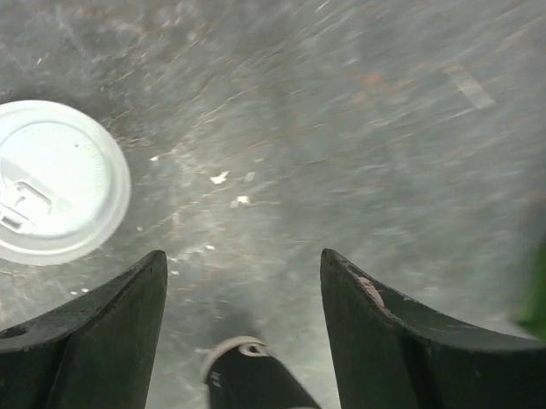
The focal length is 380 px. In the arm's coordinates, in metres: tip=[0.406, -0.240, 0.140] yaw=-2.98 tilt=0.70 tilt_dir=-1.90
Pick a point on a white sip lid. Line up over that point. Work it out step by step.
White sip lid: pixel (35, 172)
Spot straight below the gripper: (178, 194)
Error right in the image ≈ -0.084 m
Error up in the image ≈ 0.022 m
Image right, in the arm's axes = (cos(yaw), sin(yaw)) = (cos(-2.98), sin(-2.98)) = (-0.987, -0.161)
Image up, in the arm's axes = (-sin(yaw), cos(yaw)) = (0.161, -0.987)
Move = error right · image right + error up · image up = -0.084 · (-0.987, -0.161) + 0.022 · (0.161, -0.987) = (0.086, -0.008) m
Goal = tip + move = (0.406, -0.240) + (0.086, -0.008) = (0.492, -0.248) m
Length of the move = √(0.086² + (-0.008)²) = 0.086 m
Lined up to begin with (within 0.02 m)? 0.086 ≥ 0.02, so no
